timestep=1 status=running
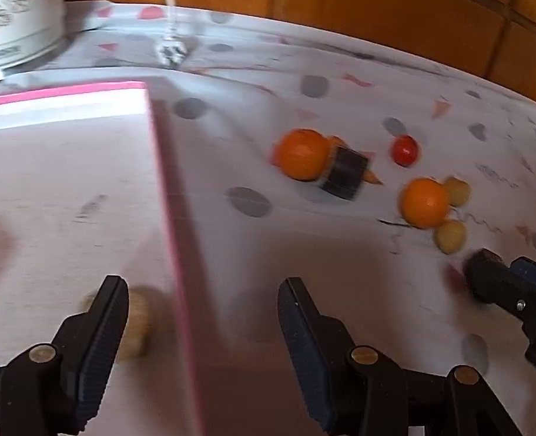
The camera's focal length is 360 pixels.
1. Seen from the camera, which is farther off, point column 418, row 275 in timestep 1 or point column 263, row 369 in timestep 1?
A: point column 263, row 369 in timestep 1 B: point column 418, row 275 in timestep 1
B
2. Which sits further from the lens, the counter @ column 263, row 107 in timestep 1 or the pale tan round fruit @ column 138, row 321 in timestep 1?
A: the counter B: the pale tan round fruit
A
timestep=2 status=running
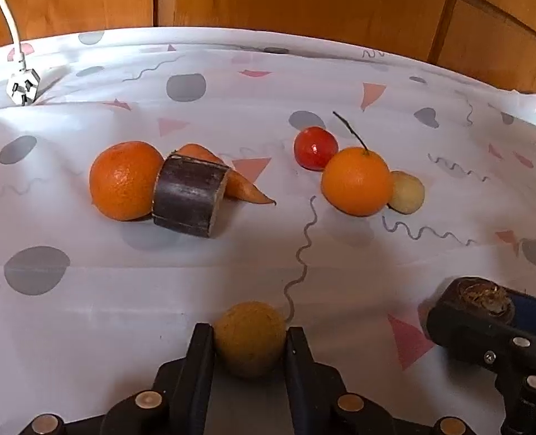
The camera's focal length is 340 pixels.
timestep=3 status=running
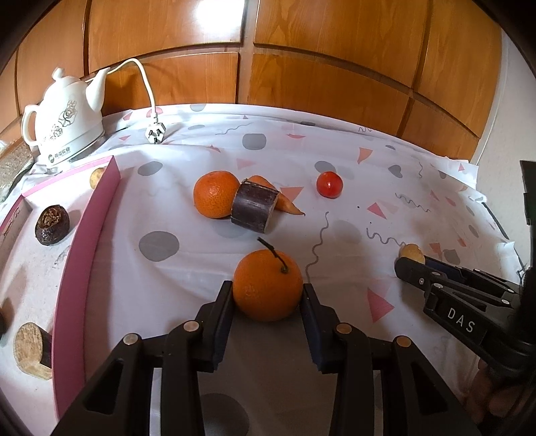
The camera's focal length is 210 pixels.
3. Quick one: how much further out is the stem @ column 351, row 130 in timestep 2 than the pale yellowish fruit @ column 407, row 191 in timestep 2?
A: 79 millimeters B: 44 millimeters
A
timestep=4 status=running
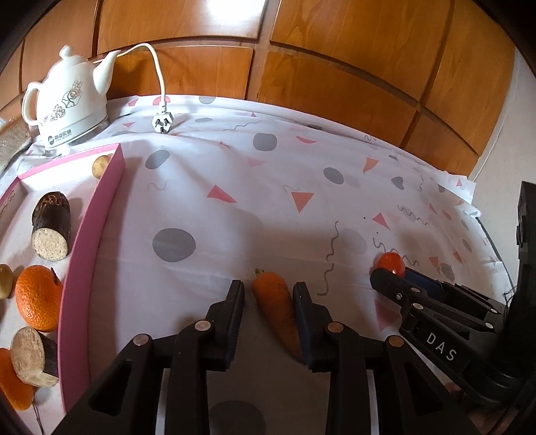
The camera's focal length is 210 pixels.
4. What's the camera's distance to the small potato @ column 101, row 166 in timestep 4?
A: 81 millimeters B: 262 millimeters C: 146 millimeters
C
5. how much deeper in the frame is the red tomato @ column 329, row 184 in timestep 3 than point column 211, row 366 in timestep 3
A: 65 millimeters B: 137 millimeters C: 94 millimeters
B
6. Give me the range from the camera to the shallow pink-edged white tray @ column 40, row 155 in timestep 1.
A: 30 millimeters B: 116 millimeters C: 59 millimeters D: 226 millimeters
D
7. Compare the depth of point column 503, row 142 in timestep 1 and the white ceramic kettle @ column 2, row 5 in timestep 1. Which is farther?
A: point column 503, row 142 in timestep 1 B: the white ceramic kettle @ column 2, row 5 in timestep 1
A
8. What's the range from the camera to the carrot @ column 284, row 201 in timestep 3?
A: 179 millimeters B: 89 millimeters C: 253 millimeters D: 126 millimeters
A
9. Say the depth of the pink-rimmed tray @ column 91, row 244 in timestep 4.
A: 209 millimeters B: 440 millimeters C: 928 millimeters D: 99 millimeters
D
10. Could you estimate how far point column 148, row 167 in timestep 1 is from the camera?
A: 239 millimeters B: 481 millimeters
A
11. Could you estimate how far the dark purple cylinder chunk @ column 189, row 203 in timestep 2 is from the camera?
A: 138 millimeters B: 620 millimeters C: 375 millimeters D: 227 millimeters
A
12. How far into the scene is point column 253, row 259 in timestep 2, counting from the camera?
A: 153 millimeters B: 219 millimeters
A
